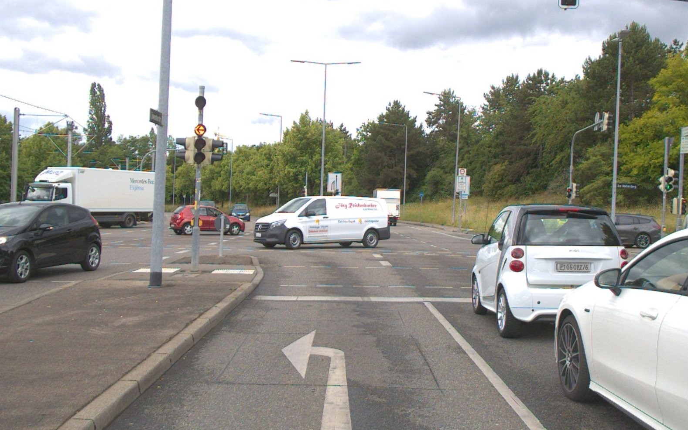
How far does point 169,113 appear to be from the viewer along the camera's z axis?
11.7 m

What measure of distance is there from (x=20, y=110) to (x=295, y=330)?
44.2m

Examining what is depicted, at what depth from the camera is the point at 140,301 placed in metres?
9.86

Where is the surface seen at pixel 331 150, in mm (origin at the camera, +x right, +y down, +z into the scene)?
(-1285, -6205, 70904)

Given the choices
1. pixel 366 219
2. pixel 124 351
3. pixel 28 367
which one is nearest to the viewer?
pixel 28 367

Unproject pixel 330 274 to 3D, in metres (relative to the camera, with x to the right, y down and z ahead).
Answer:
(-0.30, 1.27, 15.84)

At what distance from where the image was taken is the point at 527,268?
26.9ft

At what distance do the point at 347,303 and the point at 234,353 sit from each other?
404cm

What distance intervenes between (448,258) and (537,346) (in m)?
13.3

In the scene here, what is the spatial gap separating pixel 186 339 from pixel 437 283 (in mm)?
7659

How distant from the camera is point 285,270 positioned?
1681cm

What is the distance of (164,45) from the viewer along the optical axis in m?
11.6

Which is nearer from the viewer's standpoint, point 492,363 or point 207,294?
point 492,363

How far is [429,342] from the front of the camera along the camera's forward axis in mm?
7994

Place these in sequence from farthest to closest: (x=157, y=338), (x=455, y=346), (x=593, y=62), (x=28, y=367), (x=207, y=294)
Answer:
(x=593, y=62) → (x=207, y=294) → (x=455, y=346) → (x=157, y=338) → (x=28, y=367)

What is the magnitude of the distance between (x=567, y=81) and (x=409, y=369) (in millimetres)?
76335

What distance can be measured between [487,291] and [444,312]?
2.33 ft

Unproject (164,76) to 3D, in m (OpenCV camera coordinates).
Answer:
(-2.95, -2.17, 11.62)

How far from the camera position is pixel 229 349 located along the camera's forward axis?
7535mm

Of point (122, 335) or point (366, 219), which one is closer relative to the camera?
point (122, 335)

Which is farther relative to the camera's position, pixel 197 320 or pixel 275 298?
pixel 275 298

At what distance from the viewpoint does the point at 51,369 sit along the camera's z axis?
5871mm

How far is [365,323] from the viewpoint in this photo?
924 cm
